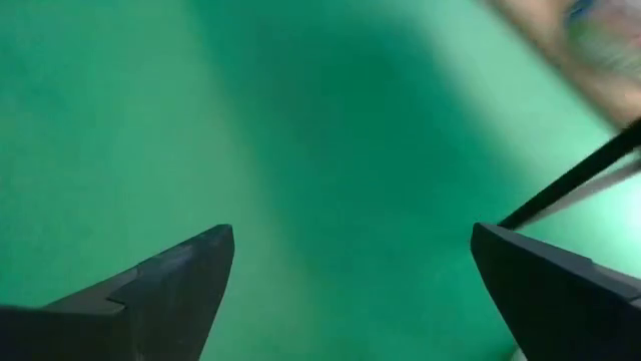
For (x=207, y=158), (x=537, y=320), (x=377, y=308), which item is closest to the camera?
(x=537, y=320)

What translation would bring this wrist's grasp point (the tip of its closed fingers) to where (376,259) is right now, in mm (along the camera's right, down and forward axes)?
(32, 46, 161)

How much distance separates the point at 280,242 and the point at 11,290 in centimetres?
20.9

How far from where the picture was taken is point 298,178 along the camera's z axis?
0.302 m

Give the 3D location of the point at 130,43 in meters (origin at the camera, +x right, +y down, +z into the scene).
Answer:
(-0.227, -0.161, 0.376)

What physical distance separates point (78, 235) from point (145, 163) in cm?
8.0

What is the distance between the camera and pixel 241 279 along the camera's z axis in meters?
0.259

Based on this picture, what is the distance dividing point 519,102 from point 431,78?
3.93 inches

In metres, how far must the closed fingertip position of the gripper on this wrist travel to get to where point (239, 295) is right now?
0.178

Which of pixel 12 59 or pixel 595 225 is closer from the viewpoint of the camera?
pixel 595 225

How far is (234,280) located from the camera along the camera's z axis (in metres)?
0.258

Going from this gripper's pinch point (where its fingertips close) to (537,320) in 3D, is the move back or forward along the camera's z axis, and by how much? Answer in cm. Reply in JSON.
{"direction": "back", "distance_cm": 3.0}

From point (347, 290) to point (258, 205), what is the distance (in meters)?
0.105

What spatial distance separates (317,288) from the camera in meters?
0.258

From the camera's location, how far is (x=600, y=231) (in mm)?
290

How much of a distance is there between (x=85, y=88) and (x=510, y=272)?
41.6 cm

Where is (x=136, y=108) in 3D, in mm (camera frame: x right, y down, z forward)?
(-194, -75, 333)

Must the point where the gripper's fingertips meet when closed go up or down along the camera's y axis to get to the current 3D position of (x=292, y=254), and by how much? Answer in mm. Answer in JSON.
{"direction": "down", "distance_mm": 42}

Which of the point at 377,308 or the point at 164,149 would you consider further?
the point at 164,149

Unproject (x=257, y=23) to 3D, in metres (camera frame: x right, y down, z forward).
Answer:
(-0.083, -0.194, 0.399)

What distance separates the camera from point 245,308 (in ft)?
0.816

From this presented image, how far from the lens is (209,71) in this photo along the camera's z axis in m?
0.360

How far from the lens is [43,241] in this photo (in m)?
0.266

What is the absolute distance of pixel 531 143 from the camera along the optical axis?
1.089 ft

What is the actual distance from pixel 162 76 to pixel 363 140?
0.755 feet

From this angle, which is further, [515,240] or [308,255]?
[308,255]

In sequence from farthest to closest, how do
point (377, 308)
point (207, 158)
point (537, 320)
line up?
point (207, 158), point (377, 308), point (537, 320)
